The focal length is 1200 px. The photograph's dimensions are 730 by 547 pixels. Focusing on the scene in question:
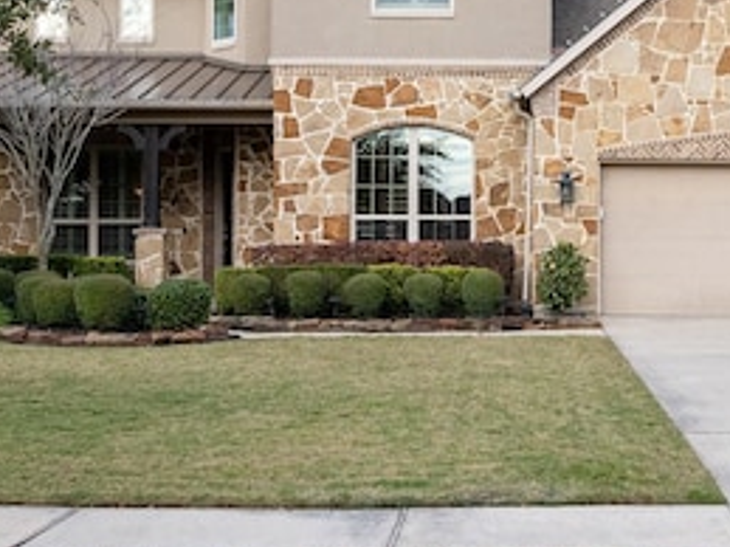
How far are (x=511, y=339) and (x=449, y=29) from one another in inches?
223

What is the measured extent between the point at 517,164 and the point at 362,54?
2905mm

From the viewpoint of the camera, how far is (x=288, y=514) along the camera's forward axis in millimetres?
6889

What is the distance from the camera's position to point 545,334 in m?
15.6

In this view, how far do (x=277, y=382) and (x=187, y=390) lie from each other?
84 cm

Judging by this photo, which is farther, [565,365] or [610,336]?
[610,336]

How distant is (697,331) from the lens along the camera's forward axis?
1541 cm

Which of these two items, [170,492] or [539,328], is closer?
[170,492]

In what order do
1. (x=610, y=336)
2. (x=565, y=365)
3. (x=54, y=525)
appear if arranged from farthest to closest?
1. (x=610, y=336)
2. (x=565, y=365)
3. (x=54, y=525)

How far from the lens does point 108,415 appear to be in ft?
33.5

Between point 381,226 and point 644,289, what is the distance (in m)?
4.18

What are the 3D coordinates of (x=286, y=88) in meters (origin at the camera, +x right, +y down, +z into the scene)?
(-1.18, -2.83, 18.72)

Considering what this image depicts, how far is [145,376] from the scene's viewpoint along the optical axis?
12469 millimetres

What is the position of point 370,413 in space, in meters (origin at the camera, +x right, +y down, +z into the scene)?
(0.06, 1.12, 9.90)

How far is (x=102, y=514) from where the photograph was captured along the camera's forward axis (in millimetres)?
7084

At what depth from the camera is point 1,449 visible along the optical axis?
8.92 metres

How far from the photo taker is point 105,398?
36.4 feet

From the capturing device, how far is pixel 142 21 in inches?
882

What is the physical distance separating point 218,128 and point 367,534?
51.1 ft

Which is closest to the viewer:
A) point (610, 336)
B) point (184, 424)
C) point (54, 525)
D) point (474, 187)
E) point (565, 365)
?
point (54, 525)

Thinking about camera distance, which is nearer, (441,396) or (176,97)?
(441,396)

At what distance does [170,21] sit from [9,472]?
1528cm

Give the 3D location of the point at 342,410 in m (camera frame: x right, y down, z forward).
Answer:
(-0.16, 1.11, 10.07)
